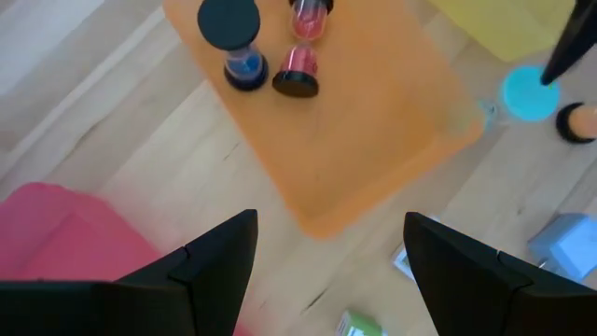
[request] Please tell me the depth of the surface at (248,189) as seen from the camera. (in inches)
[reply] The surface at (248,189) is at a depth of 12.2 in.
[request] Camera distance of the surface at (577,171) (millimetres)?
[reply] The distance from the camera to the surface at (577,171) is 327 mm.
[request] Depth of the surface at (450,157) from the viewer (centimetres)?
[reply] The distance from the camera to the surface at (450,157) is 32.2 cm.
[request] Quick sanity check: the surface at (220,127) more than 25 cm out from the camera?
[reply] Yes.
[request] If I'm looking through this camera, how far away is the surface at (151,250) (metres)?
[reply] The surface at (151,250) sits 0.293 m from the camera.
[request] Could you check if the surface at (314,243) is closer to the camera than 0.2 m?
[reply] No.
